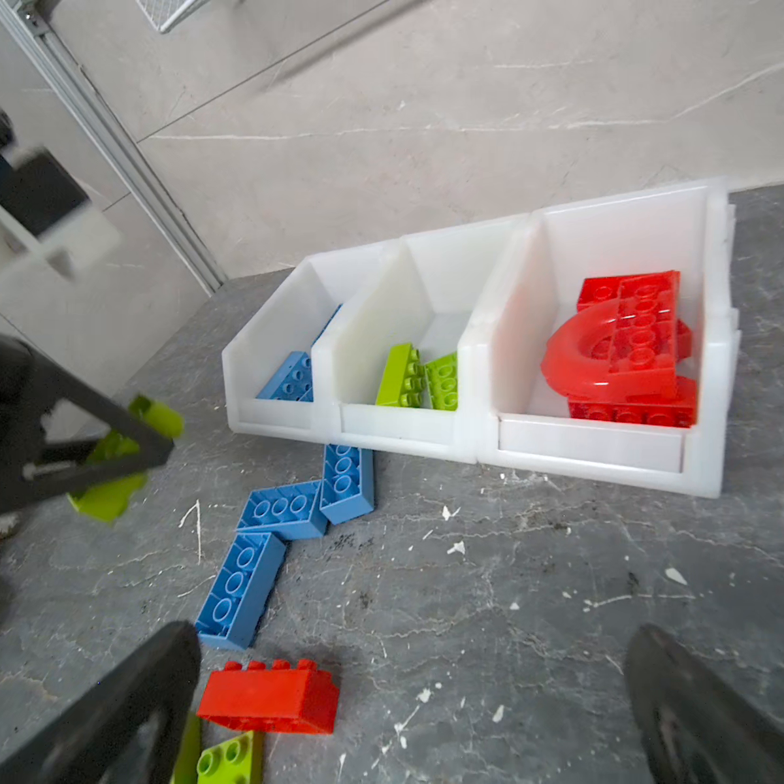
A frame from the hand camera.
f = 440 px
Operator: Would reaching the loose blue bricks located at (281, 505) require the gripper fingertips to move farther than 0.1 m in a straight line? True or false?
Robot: true
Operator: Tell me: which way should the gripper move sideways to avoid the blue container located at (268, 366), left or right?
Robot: right
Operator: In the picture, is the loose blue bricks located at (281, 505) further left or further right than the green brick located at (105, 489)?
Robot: right
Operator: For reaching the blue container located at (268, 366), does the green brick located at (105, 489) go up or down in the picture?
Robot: up
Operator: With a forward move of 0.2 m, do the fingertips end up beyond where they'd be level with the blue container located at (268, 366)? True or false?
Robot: false
